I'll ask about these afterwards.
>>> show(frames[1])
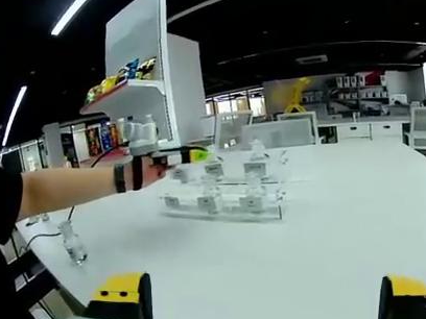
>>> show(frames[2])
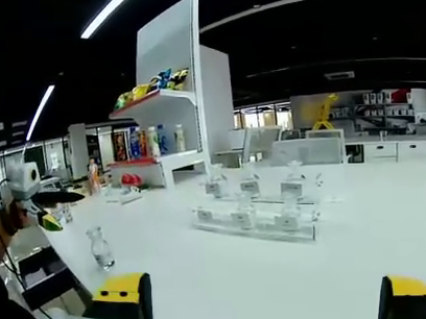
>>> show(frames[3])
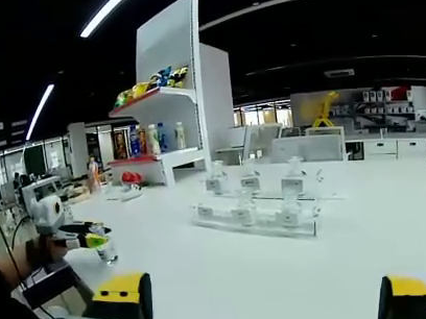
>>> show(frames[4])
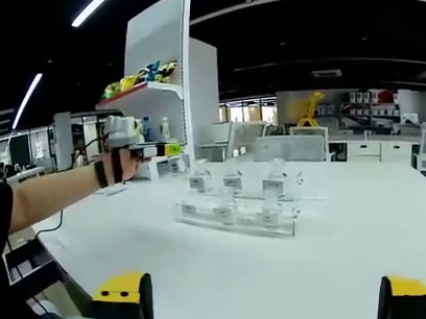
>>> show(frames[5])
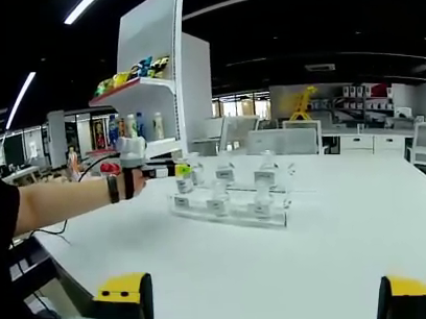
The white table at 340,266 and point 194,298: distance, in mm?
approx. 239 mm

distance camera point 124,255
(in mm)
approx. 419 mm

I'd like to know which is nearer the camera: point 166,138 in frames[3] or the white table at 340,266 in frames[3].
the white table at 340,266 in frames[3]

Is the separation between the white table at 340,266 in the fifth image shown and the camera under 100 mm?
nope

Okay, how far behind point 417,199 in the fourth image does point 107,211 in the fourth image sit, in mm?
approx. 306 mm

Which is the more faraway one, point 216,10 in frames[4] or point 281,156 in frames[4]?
point 216,10 in frames[4]

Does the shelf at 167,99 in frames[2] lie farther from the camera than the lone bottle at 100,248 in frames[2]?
yep

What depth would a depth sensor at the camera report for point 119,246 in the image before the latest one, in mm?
approx. 485 mm

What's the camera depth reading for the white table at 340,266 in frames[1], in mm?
approx. 242 mm

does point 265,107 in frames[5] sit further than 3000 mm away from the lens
yep

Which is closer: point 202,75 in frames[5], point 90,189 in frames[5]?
point 90,189 in frames[5]

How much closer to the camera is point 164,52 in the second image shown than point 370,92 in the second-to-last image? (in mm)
2979 mm

